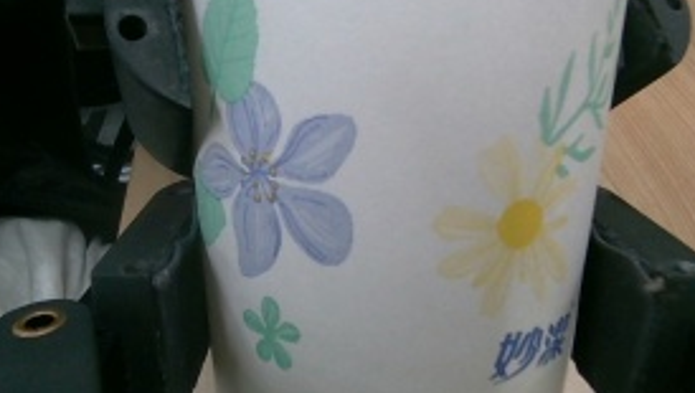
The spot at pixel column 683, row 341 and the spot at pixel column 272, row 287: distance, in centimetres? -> Approx. 5 cm.
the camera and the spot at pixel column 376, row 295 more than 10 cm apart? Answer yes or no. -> No.
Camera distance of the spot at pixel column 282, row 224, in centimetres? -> Approx. 6 cm.
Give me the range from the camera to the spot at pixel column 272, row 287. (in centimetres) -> Approx. 7 cm.
